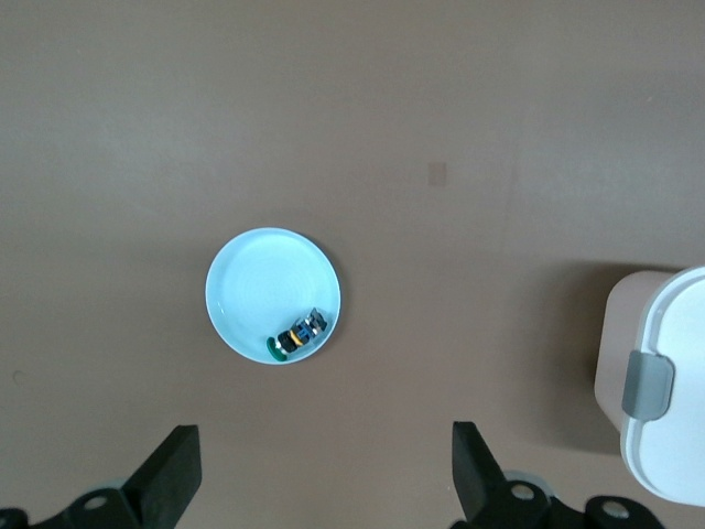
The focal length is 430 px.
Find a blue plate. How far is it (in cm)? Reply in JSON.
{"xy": [270, 274], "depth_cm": 57.7}
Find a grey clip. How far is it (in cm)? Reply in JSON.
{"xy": [650, 371], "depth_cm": 39.4}
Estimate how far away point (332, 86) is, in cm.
53.7
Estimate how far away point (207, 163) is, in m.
0.568
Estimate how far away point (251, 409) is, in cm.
61.0
